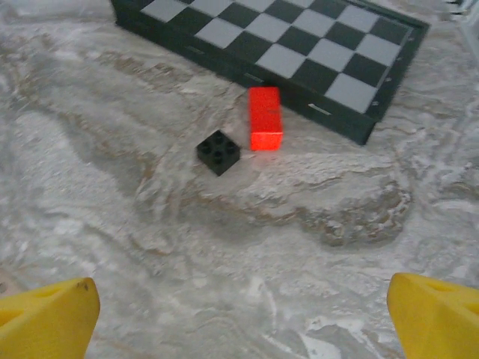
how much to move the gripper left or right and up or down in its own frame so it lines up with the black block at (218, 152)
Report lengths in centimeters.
The sideways and vertical offset from the gripper's axis to the black block at (218, 152) is 2.1 cm to the left and 2.2 cm down.
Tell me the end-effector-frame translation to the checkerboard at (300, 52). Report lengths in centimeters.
Move the gripper 6.5 cm to the right, 6.2 cm up and 27.4 cm forward.
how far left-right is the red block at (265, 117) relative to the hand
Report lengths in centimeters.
From here, 2.4 cm to the right.
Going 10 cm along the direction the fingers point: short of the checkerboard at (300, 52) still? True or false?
true
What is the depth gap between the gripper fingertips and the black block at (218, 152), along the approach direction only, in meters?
About 0.191 m.
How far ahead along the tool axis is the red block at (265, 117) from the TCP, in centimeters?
Approx. 21.4 cm.
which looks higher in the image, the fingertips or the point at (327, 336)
In the image, the fingertips appear higher than the point at (327, 336).
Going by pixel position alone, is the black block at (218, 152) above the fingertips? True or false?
True.
